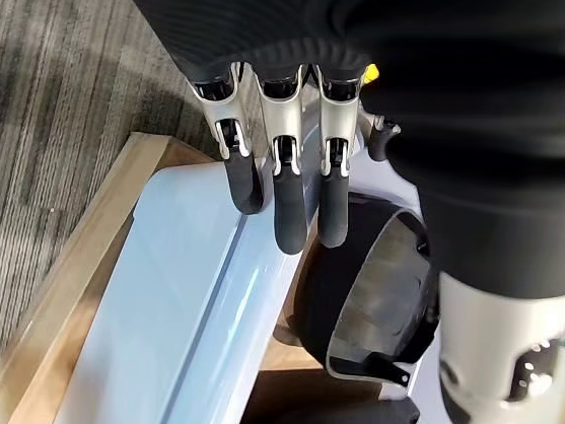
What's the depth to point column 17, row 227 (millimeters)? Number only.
498
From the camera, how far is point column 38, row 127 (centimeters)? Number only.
49.3
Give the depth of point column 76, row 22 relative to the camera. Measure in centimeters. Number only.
50.0
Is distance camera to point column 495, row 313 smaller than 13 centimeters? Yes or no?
yes
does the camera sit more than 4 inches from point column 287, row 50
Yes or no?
no
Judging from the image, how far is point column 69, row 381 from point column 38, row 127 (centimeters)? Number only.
35.6
